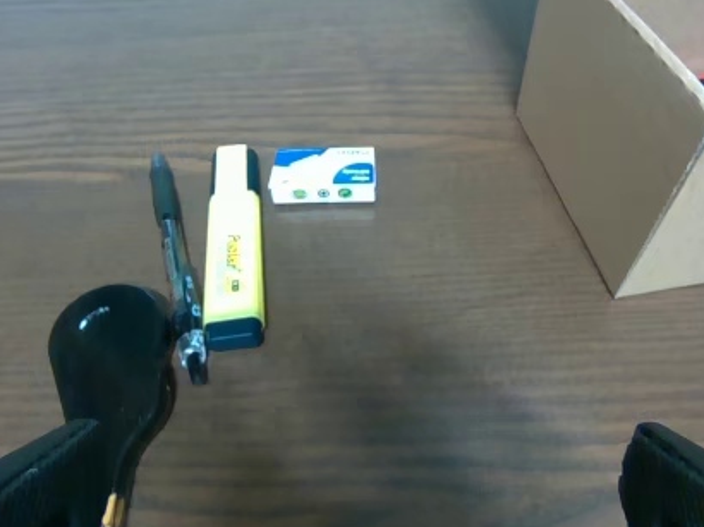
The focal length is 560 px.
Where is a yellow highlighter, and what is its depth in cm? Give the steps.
Pixel: (232, 251)
Opposite edges: (206, 248), (261, 248)
Apparent size = 261 − 206 = 55 px
Actual size ≈ 2.5 cm
Distance from the camera = focal length × actual size ÷ apparent size = 560 × 2.5 ÷ 55 = 25.5 cm
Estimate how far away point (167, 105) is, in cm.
34.3
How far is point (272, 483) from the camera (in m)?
0.20
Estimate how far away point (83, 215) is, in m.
0.29
